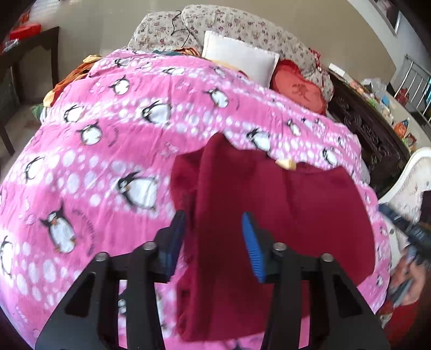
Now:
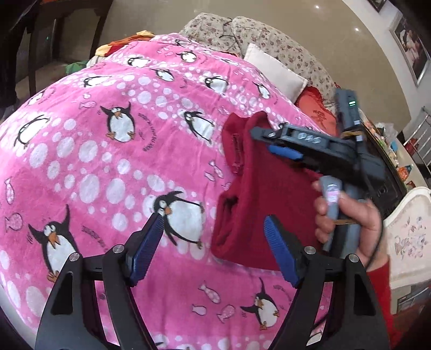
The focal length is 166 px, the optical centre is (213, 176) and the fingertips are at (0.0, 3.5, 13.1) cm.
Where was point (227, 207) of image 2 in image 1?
[183, 296]
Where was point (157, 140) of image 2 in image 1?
[97, 237]
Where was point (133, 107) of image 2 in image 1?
[65, 203]
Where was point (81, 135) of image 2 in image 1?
[38, 257]
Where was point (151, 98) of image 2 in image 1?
[80, 181]
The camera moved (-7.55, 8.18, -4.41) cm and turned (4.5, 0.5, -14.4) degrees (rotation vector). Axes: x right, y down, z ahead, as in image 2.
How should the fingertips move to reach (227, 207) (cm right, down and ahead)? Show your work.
Same point in image 1: (183, 296)
Lens distortion: too large to triangulate
Depth by eye ≈ 16.4 cm
Right of the camera = (x − centre x) × depth ÷ focal length = (227 − 213) × 16.4 ÷ 166 = 1.4 cm
Down from the camera = (y − centre y) × depth ÷ focal length = (207 − 176) × 16.4 ÷ 166 = 3.1 cm
From the fingertips = (right, down, depth) − fingertips = (1.4, 3.1, 16.4) − (0.0, 3.5, 13.1) = (1.4, -0.4, 3.3) cm
Would the fingertips close on that exact spot? no
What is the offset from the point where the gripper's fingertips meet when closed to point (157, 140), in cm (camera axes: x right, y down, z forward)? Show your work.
Same point in image 1: (97, 237)
Lens distortion: too large to triangulate
Depth by eye ≈ 17.4 cm
Right of the camera ≈ -6.2 cm
Down from the camera ≈ -3.9 cm
From the fingertips = (right, down, depth) − fingertips = (-6.2, -3.9, 17.4) − (0.0, 3.5, 13.1) = (-6.2, -7.4, 4.3) cm
Would the fingertips close on that exact spot? no
